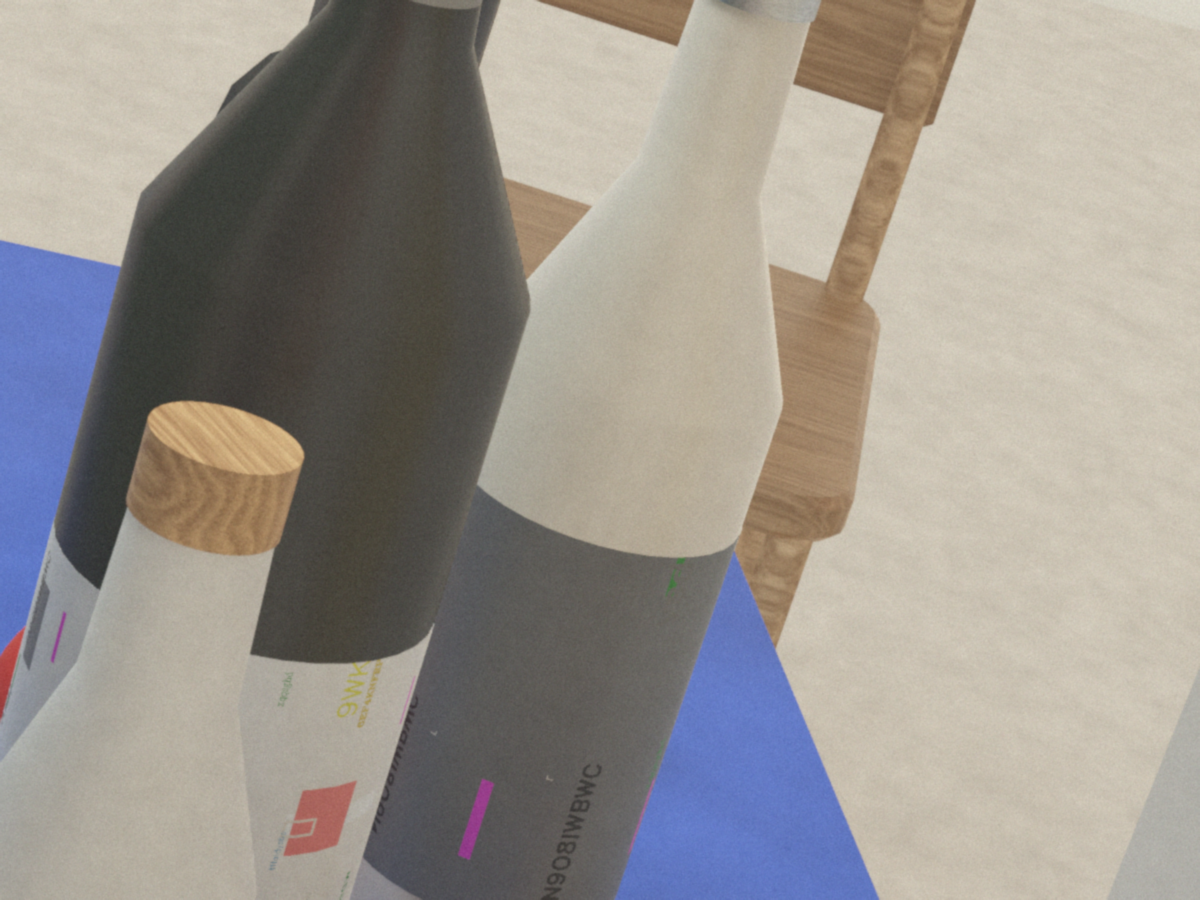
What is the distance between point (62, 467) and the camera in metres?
1.209

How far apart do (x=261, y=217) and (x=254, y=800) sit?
0.131 meters

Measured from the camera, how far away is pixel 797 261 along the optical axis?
405.5 cm

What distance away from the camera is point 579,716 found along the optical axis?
911 mm

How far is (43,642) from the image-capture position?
0.795 m

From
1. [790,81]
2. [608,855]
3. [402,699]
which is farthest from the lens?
[608,855]

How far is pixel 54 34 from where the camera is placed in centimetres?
401.4

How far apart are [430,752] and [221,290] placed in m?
0.212

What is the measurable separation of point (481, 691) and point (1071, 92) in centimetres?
432.3

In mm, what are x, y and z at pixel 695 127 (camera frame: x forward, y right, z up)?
(877, 23, 78)

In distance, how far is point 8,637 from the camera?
108.7 centimetres

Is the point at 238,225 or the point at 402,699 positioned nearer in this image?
the point at 238,225

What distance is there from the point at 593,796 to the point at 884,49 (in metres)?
1.549

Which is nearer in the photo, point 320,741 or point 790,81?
point 320,741

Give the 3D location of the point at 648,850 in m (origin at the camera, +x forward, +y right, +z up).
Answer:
(1.083, 0.015, -0.120)

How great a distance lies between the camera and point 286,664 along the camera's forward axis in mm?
773

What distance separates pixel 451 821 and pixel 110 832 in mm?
249

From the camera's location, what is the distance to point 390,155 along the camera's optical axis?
0.747 metres

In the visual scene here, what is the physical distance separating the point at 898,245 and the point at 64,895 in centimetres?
358.3

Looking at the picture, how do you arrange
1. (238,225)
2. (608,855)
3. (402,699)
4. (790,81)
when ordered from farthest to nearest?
(608,855) → (790,81) → (402,699) → (238,225)

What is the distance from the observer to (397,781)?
3.058 feet

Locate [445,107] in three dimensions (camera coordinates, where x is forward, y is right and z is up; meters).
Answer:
(0.753, -0.032, 0.071)
